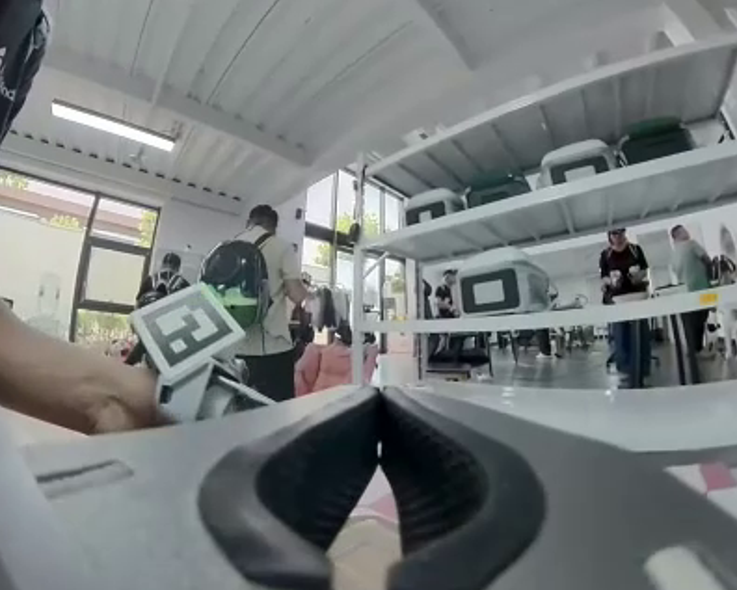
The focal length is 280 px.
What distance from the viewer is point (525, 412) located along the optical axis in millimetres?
1244

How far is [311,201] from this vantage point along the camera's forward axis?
5.54 m

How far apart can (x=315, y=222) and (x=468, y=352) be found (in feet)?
13.68

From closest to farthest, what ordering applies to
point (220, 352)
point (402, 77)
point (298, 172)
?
point (220, 352), point (402, 77), point (298, 172)

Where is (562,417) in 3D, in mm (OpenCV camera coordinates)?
(860, 586, 1094)

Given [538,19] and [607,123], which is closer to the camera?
[607,123]

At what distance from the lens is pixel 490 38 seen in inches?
61.12

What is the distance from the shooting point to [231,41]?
5.244 feet

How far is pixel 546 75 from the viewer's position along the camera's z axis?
1600 millimetres

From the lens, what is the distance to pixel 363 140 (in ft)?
8.71

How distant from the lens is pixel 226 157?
3.25m

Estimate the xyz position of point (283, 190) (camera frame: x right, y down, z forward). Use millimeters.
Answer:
(-1243, -1478, 3792)

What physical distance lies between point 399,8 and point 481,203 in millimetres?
1613

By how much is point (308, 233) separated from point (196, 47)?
3998 millimetres

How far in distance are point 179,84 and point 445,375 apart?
3635mm

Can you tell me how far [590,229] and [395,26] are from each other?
6.602 feet

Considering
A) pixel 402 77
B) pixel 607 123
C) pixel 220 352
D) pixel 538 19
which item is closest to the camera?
pixel 220 352

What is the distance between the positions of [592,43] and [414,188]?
1.85 meters

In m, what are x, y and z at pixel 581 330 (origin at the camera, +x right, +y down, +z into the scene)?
(3.958, 0.795, 4.539)

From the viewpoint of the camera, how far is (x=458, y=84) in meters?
1.93

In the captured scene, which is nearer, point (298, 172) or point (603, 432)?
point (603, 432)

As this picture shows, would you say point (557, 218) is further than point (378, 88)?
No

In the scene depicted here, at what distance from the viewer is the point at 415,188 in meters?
1.93
